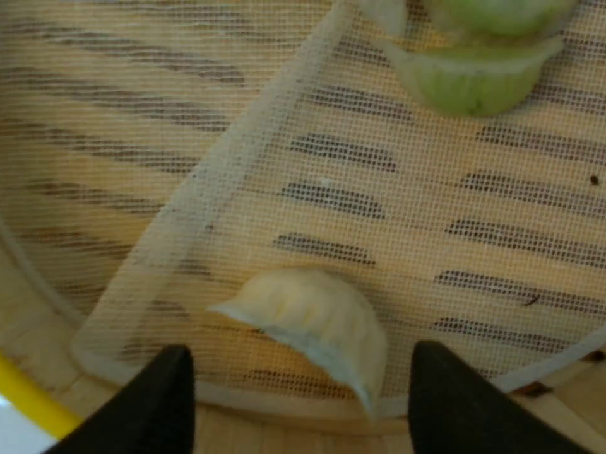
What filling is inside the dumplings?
The photo doesn't show the inside of the dumplings, so I can't tell.
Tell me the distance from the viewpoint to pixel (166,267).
Approx. 0.164 m
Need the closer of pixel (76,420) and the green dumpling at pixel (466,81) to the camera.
Pixel (76,420)
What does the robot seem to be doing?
It seems to be picking up or placing dumplings in a lined steamer basket.
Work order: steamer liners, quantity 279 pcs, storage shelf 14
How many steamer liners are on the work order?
The work order lists 279 pcs of steamer liners.
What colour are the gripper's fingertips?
Black or very dark.
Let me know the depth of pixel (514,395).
Approx. 0.168 m
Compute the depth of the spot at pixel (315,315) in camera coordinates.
Approx. 0.161 m
